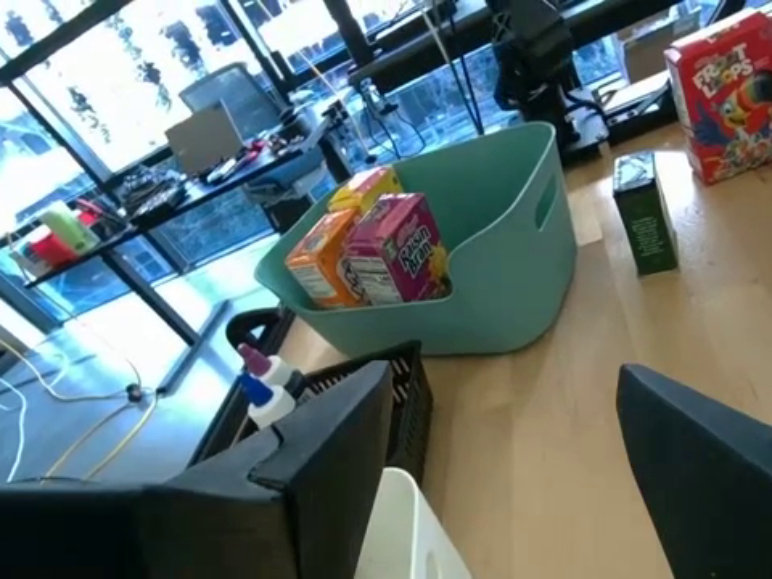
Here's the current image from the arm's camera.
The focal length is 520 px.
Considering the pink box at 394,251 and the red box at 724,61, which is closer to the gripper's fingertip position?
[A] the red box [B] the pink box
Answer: B
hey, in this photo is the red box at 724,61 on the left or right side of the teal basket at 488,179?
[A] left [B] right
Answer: B
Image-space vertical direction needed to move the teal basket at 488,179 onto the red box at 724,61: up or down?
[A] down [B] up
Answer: B
